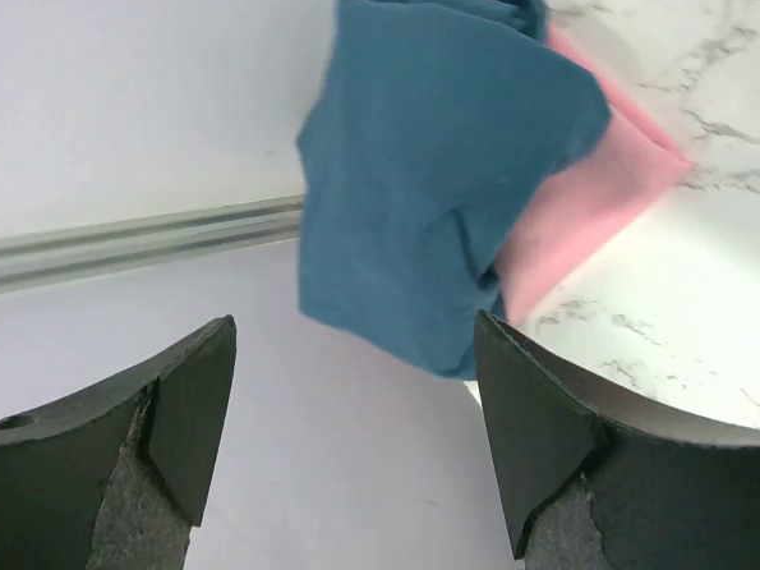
**Question:** does the gripper's pointing line pass within 0.027 meters of the teal cloth at 446,113
**Answer:** No

**Question:** State the lateral offset of the pale pink t-shirt at 588,202 with respect to the gripper tips.
**Answer:** 0.116 meters to the right

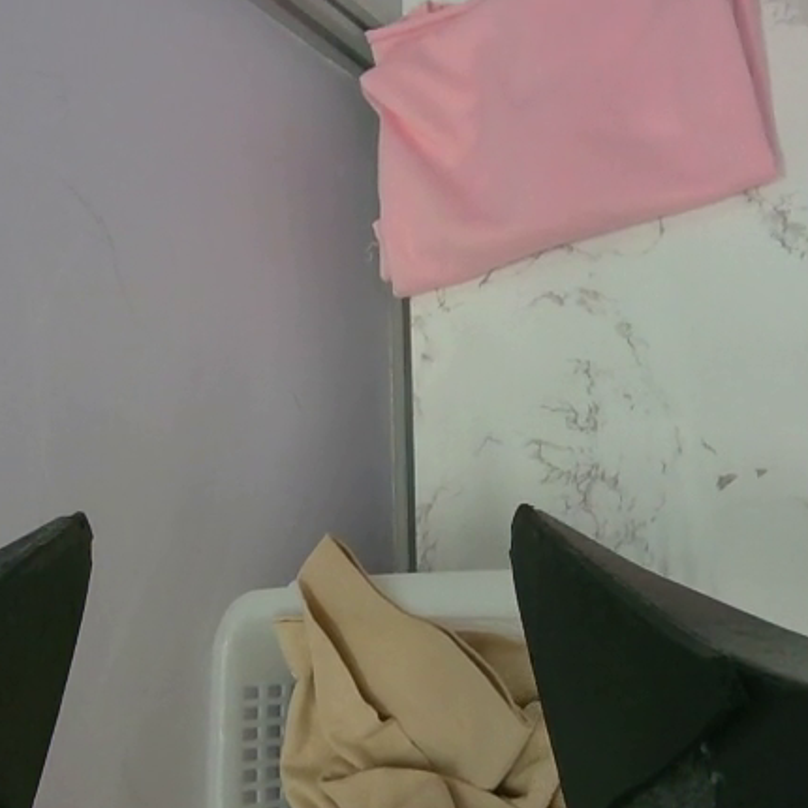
**Question:** State the lateral offset of the pale pink t-shirt at 555,113 with respect to the gripper tips.
**Answer:** 0.134 meters to the right

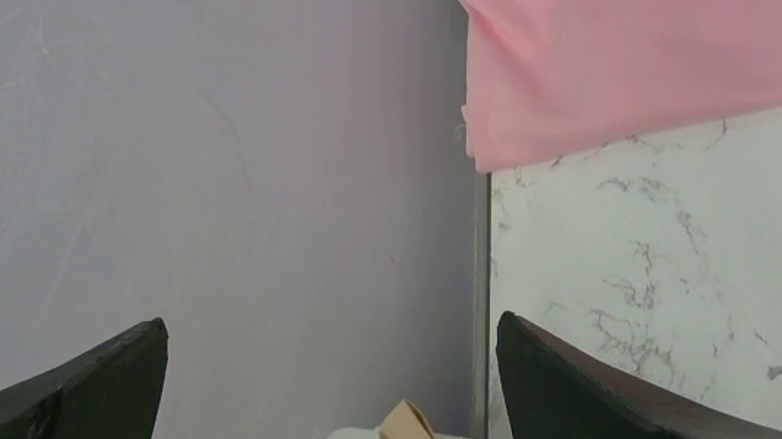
**Question:** State the lateral offset of the pale pink t-shirt at 624,19 with respect to the gripper tips.
**Answer:** 0.170 meters to the right

